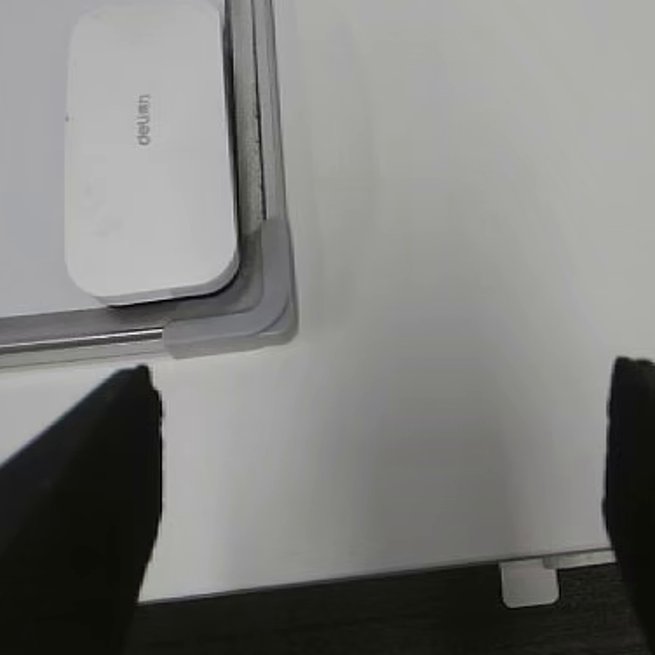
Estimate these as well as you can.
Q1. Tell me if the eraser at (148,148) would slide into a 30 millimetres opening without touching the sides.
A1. no

